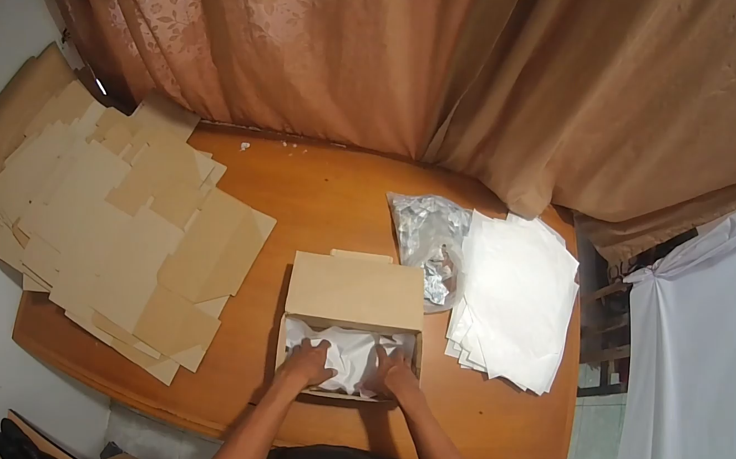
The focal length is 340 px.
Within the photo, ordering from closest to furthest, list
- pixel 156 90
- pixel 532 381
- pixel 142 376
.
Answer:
pixel 142 376 < pixel 532 381 < pixel 156 90

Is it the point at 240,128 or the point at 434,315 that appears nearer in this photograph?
the point at 434,315

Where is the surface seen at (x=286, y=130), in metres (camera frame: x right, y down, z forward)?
(-0.219, -0.276, 0.897)

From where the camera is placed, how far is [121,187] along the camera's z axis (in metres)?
0.641

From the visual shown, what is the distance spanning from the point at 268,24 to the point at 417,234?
21.25 inches

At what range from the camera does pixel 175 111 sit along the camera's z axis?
796 millimetres

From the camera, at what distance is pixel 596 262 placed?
62.32 inches

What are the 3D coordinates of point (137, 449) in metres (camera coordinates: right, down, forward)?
(-0.947, 0.890, 0.943)

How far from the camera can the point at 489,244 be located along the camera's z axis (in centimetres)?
81.6

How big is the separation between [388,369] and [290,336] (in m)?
0.202

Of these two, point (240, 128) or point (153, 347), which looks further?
point (240, 128)

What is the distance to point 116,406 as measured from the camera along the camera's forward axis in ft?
3.429

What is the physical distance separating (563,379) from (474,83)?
2.386 ft

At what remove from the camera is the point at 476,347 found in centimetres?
69.3

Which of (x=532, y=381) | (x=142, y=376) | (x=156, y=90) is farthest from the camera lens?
(x=156, y=90)

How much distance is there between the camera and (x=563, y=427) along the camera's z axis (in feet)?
2.141

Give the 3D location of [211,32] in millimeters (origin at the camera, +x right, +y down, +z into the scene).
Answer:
(-312, -415, 565)

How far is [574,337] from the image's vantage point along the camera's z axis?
75.9 cm

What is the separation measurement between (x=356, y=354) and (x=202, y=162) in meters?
0.588

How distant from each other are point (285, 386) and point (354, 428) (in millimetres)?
244

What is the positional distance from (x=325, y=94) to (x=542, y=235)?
0.669 metres

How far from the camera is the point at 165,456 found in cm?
99.0
